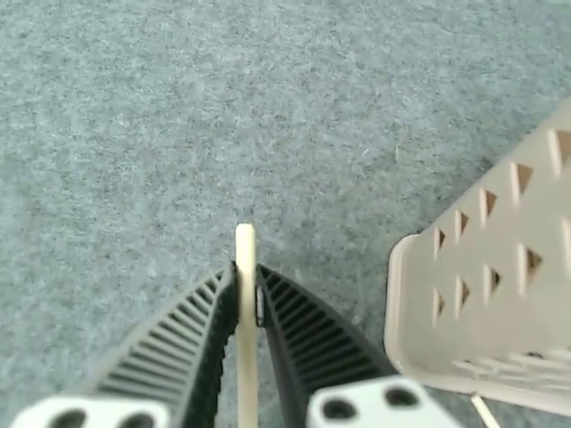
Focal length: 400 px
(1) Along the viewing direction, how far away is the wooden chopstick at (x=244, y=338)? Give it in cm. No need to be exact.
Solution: Estimated at 13 cm.
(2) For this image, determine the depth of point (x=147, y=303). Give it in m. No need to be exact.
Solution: 0.18 m, roughly.
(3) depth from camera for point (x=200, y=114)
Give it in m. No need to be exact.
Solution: Depth: 0.23 m.
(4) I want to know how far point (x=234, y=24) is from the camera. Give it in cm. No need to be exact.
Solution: I'd say 27 cm.
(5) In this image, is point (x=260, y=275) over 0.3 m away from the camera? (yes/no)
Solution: no
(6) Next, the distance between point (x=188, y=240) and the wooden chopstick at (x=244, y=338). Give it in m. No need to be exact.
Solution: Just about 0.08 m.
